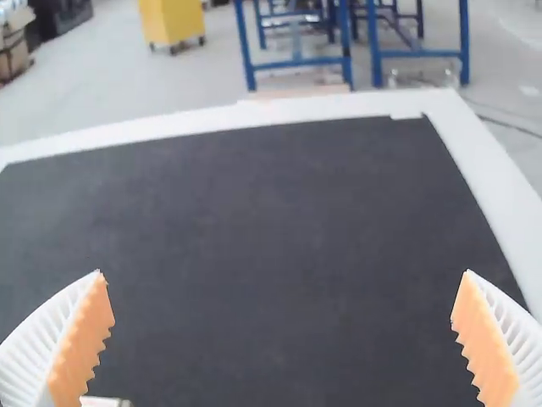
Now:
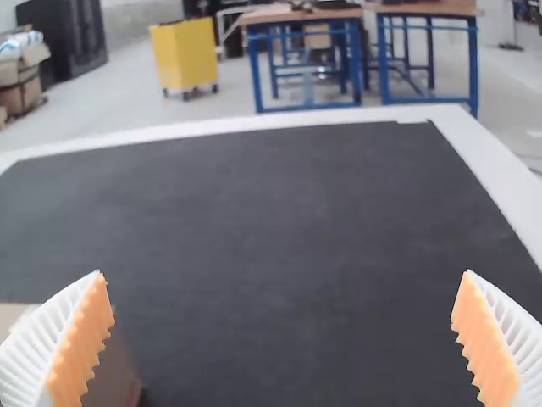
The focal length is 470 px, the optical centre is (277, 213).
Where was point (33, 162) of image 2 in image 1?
[22, 165]
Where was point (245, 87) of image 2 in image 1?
[232, 38]
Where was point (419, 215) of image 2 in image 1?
[413, 248]
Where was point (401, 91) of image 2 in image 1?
[390, 42]
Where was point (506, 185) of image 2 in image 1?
[501, 204]
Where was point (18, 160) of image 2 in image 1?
[6, 165]
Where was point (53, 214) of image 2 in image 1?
[48, 240]
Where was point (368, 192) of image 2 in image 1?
[362, 217]
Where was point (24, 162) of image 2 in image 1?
[12, 166]
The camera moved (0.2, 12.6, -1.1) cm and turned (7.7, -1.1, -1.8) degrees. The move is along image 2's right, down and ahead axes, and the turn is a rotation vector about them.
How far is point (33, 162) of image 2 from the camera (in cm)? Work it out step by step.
Same point in image 1: (22, 165)
Lens distortion: too large to triangulate
Depth ≈ 102.1 cm
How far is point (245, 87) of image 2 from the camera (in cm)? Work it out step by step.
Same point in image 1: (232, 38)
Lens distortion: too large to triangulate
Depth ≈ 508.4 cm
